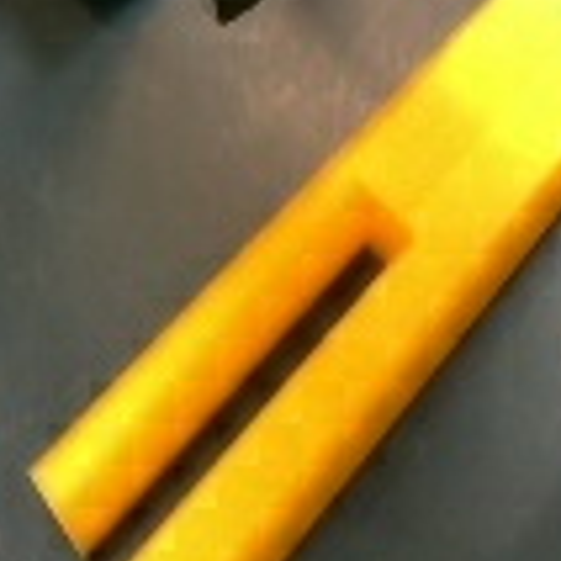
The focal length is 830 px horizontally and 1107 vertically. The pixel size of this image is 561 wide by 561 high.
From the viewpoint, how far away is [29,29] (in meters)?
0.22

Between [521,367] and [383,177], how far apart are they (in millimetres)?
41

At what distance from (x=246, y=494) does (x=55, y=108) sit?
102 mm

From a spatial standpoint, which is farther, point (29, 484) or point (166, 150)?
point (166, 150)

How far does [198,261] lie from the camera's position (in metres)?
0.18

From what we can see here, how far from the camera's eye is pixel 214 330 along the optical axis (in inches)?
6.25

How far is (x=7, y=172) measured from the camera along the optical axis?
201 mm

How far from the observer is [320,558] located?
0.15m

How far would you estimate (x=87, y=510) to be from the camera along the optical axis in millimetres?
148

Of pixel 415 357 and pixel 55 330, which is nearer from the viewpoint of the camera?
pixel 415 357

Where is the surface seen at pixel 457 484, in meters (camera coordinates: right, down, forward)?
(0.034, 0.029, 0.155)

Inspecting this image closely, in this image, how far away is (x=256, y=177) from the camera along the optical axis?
0.19 meters

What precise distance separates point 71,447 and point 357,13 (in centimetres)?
11.3

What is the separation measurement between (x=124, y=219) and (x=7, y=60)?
0.05m

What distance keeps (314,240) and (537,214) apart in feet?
0.15

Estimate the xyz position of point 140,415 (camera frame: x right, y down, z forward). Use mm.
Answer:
(-25, 18, 152)

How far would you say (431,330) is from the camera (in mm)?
155

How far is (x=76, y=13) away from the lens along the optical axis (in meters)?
0.22

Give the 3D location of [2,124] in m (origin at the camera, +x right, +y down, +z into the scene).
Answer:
(-0.067, -0.028, 0.208)

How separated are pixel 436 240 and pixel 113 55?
0.10 m

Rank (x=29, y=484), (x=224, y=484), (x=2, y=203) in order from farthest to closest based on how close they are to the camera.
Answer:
(x=2, y=203)
(x=29, y=484)
(x=224, y=484)

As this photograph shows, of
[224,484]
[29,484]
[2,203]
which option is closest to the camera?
[224,484]

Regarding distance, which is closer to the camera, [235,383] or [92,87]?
[235,383]
